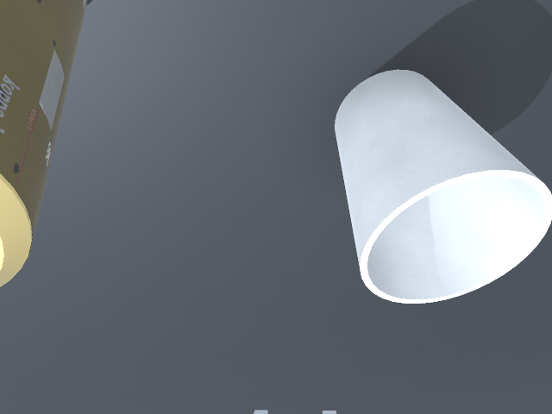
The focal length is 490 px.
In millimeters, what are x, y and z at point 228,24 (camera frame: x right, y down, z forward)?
(-20, -77, 211)

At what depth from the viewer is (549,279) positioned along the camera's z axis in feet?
1.35

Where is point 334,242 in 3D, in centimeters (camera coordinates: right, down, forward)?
(3.9, 2.4, 32.7)

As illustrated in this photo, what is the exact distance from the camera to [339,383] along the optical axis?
48.6 centimetres

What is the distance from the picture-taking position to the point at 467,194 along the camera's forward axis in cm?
23.9

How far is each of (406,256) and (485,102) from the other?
3.88 inches

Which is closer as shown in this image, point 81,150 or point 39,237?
point 81,150

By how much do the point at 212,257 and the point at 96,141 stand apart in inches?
4.27

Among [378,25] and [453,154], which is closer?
[453,154]

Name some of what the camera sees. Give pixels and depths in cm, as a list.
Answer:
- cup (420,158): 18.3 cm

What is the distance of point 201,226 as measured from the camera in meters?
0.29

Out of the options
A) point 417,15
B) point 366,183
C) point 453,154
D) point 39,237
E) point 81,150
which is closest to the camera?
point 453,154

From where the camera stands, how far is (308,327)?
399 mm

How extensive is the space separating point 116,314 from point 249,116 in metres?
0.18

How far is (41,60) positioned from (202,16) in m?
0.10

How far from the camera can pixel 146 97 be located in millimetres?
229

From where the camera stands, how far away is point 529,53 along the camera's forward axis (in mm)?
245

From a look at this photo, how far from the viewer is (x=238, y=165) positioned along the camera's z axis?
0.27 metres
